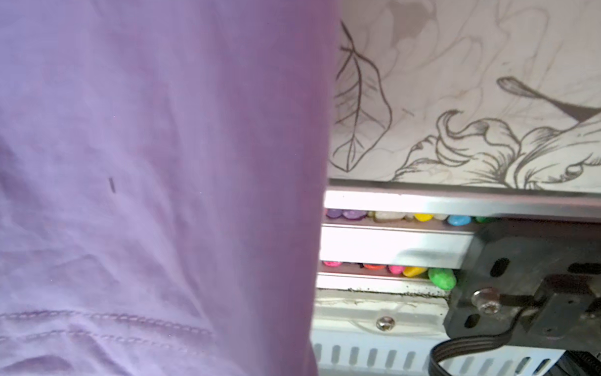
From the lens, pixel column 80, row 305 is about 14.2 cm away.
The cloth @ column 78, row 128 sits 11.5 cm from the camera.
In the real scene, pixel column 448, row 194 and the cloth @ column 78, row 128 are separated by 14.4 cm, point to point.
